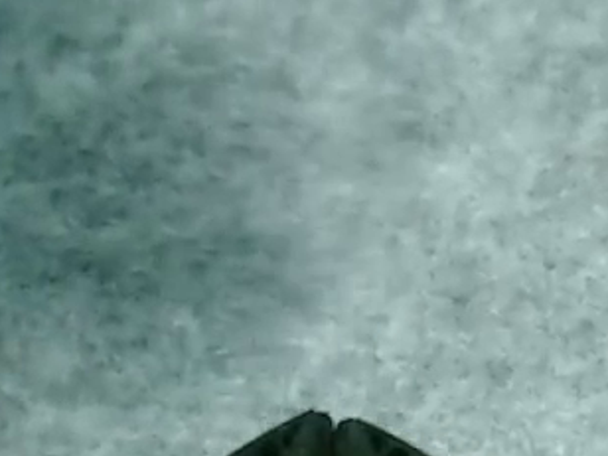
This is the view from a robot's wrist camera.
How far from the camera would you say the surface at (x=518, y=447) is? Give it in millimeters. 146 millimeters.
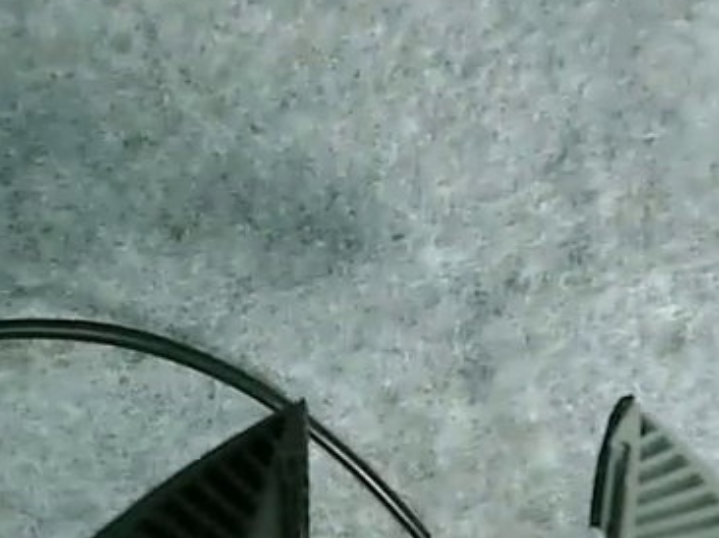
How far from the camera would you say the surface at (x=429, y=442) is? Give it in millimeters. 169 millimeters.
